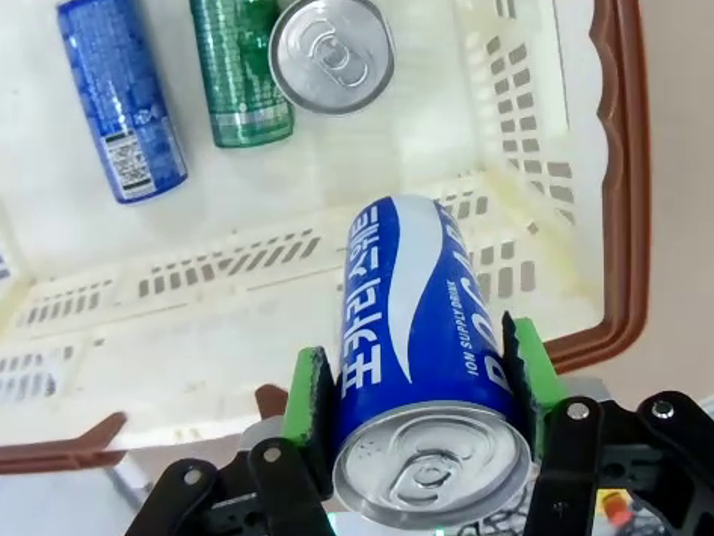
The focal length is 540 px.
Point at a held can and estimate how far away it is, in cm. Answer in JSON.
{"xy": [415, 332], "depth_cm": 13.2}
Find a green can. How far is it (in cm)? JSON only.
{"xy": [237, 30], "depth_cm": 27.8}
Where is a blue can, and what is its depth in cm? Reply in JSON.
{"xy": [123, 91], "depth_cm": 28.0}
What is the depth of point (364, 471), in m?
0.117
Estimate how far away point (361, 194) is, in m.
0.376
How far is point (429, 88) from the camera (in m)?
0.352
